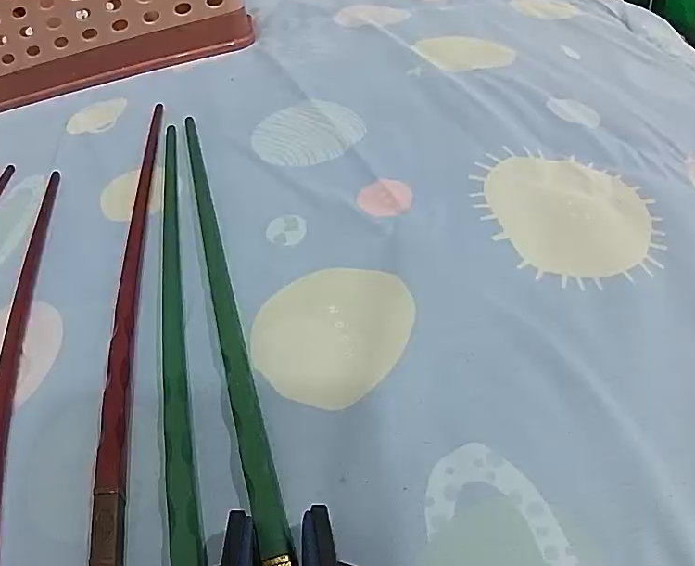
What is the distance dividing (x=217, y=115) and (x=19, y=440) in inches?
6.67

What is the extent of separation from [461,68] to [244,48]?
125mm

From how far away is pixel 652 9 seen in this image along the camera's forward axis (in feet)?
2.432

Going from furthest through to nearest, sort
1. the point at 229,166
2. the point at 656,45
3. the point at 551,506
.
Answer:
the point at 656,45
the point at 229,166
the point at 551,506

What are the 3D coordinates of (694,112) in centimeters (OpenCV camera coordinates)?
(17.4, -9.3, 24.3)

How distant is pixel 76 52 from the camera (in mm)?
303

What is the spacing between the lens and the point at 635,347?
0.146 meters

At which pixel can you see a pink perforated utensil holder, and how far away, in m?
[82, 6], 0.284 m

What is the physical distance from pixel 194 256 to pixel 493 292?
0.095 metres

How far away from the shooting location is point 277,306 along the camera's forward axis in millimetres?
165

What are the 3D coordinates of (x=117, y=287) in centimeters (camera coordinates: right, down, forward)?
(-7.5, 0.0, 17.8)

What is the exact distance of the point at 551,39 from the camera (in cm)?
30.3

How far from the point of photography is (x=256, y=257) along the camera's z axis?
0.181 m

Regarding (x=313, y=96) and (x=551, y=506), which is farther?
(x=313, y=96)

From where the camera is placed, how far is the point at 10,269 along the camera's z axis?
0.634ft

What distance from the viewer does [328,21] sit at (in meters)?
0.334

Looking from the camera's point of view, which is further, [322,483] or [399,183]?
[399,183]

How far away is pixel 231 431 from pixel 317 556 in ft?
0.172
